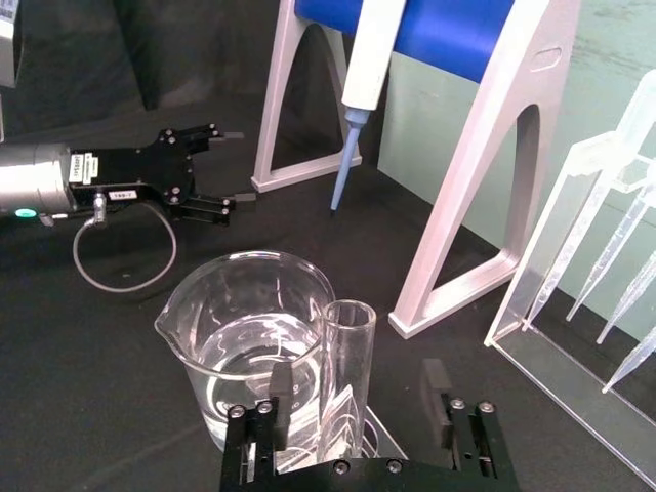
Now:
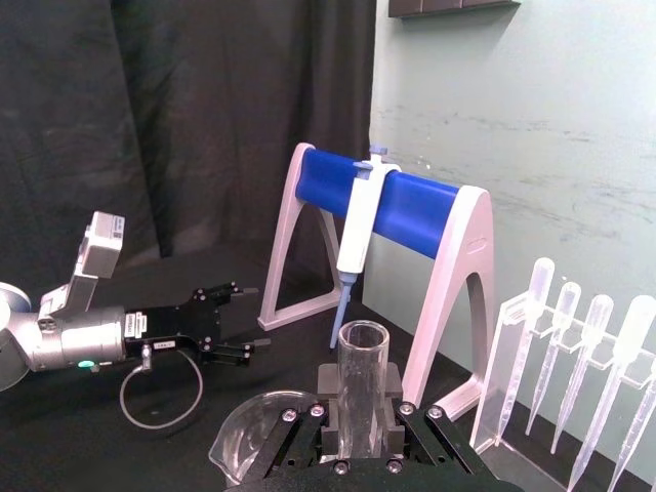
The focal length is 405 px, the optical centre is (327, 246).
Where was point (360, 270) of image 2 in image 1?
[373, 106]
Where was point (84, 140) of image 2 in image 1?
out of view
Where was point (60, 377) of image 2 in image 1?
[22, 234]
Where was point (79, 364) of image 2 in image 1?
[16, 213]
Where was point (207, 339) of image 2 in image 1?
[175, 190]
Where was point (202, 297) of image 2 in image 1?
[171, 140]
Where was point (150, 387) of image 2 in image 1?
[123, 249]
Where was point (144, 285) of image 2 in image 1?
[124, 140]
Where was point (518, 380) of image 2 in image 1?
[570, 253]
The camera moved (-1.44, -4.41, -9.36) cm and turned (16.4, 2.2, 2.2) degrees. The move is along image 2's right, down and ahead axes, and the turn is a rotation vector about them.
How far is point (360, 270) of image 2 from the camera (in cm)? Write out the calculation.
Match in image 1: (373, 106)
Lens distortion: small
Without the rotation = (373, 106) rotated by (-16.4, -2.2, -2.2) degrees = (352, 226)
Disparity in y = 226 − 270 = -44 px
Pixels from centre = 226 − 246 = -20 px
Depth = (focal length × move down − pixels from centre × move ahead) ÷ disparity = (405 × (-4.41) − (-20) × (-9.36)) ÷ (-44) = (-1786.05 − 187.2) ÷ (-44) = -1973.25 ÷ (-44) = 44.8 cm
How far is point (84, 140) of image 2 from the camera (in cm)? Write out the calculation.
Match in image 1: out of view, so can't triangulate
Depth by eye ≈ 68.0 cm
